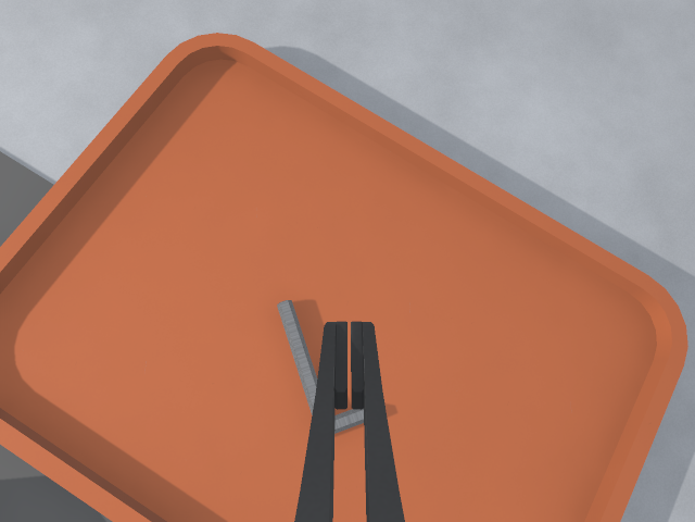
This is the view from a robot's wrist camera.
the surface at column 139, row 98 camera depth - 22.6 centimetres
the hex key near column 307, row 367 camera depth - 20.6 centimetres
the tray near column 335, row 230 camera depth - 22.7 centimetres
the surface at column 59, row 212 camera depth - 21.4 centimetres
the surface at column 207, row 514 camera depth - 19.4 centimetres
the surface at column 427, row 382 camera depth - 21.3 centimetres
